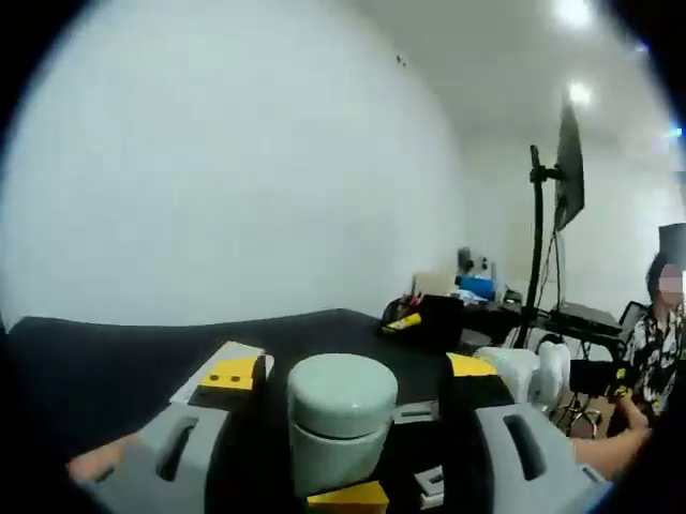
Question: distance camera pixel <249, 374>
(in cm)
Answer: Pixel <249, 374> sits about 7.9cm away.

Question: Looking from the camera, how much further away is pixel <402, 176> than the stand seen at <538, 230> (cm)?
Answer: About 55.2cm further away.

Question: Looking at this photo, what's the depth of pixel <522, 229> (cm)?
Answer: Roughly 171.8cm from the viewpoint.

